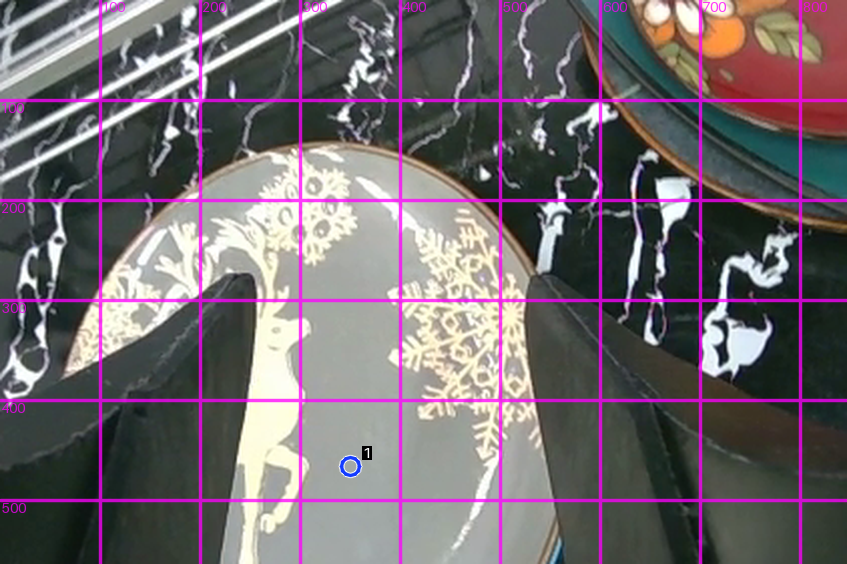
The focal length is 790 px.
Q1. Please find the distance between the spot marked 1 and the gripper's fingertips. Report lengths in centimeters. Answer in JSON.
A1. {"answer_cm": 16.3}

